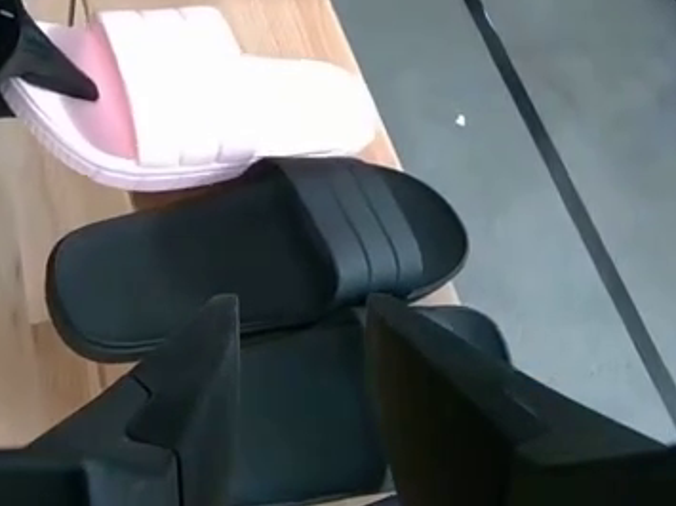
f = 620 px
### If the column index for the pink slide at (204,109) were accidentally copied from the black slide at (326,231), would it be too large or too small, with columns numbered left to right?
Too large

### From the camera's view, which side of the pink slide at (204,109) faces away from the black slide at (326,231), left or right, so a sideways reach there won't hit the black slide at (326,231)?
Left

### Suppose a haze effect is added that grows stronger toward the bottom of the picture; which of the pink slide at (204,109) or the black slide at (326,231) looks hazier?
The black slide

